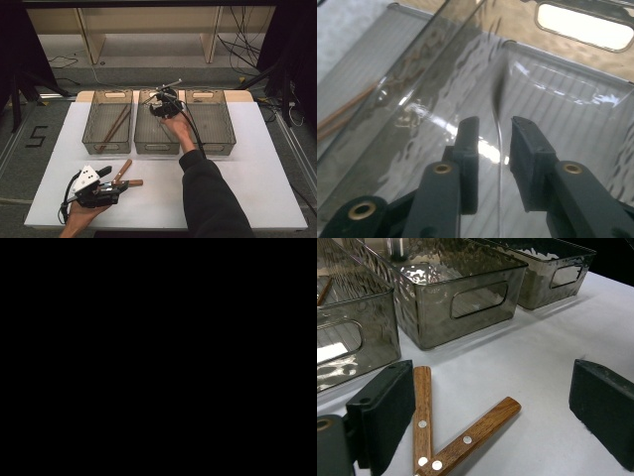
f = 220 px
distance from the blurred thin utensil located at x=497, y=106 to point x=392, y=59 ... 6 inches
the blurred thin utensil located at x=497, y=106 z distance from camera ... 9 inches
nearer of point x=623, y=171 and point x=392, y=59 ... point x=623, y=171
